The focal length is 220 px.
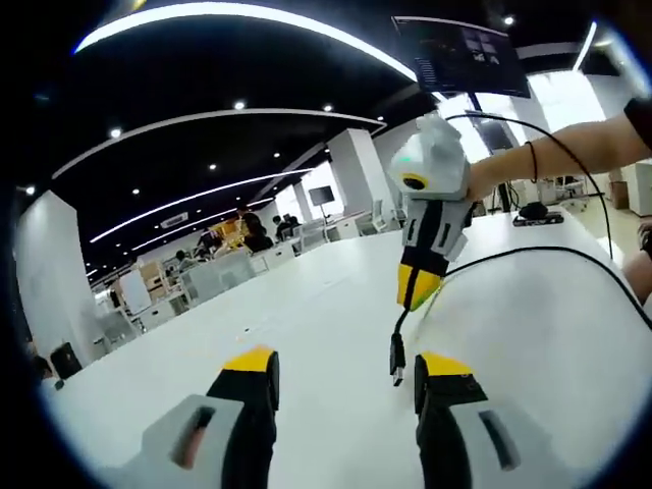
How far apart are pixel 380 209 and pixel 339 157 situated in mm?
1616

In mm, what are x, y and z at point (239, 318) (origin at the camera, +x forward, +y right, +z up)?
(476, -255, -168)

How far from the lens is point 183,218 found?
4.66 meters

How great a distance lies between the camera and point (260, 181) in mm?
5281

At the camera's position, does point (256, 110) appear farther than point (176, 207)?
No

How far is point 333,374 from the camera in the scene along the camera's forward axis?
0.674ft

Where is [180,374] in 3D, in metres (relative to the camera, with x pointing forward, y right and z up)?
(0.255, -0.289, -0.221)

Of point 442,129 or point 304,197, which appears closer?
point 442,129

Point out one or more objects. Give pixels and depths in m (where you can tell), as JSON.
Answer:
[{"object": "USB connector", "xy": [395, 364]}, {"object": "dark monitor", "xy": [464, 57]}, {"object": "black ceiling", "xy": [205, 93], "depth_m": 1.661}, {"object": "forearm", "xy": [555, 159]}, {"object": "data cable", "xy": [399, 325]}]

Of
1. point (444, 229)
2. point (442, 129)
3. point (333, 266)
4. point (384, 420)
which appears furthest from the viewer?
point (333, 266)

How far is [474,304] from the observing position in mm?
231

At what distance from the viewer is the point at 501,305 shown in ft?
0.66

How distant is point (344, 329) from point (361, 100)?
410.8 centimetres

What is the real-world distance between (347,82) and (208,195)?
4.19 meters

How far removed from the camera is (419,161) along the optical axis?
0.17 meters

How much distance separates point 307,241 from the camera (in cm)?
274.7

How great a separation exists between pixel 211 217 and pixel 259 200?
1.50 metres

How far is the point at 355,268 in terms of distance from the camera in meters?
0.58
